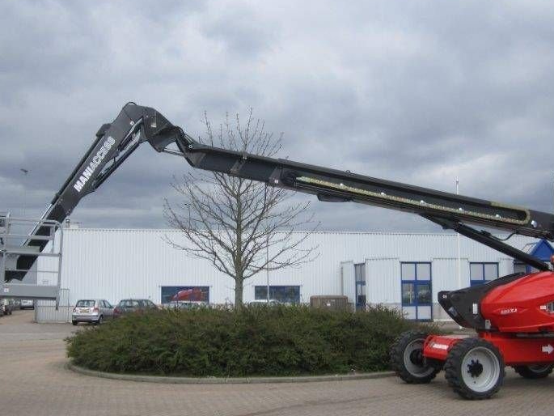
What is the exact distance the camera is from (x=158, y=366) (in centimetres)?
1410

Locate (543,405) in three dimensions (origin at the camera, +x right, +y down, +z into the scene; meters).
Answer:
(4.12, 3.07, 10.87)

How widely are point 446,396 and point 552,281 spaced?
285 cm

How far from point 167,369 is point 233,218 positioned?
683 cm

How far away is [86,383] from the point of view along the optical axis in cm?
1374

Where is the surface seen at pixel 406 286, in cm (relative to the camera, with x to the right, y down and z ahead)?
(782, 478, 4240)

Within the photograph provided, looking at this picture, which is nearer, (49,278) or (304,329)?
(49,278)

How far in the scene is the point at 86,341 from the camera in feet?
51.9

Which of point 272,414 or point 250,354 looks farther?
point 250,354

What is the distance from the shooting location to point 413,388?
12.6 metres

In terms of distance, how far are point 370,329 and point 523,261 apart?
11.2 feet

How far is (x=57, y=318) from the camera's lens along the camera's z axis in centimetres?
4461

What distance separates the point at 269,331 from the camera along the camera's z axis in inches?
553

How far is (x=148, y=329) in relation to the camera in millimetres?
14402

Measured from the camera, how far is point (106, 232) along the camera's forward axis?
156ft

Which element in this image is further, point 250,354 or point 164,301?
point 164,301

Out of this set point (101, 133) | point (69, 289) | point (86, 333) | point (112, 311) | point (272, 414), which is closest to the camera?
point (272, 414)

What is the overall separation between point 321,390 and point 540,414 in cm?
394

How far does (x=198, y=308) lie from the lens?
1543cm

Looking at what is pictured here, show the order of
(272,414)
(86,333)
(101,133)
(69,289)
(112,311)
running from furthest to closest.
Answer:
(69,289)
(112,311)
(86,333)
(101,133)
(272,414)

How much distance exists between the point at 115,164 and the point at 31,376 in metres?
5.36

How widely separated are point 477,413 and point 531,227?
4488 millimetres

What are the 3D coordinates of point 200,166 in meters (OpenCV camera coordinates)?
(-1.28, -0.69, 11.64)
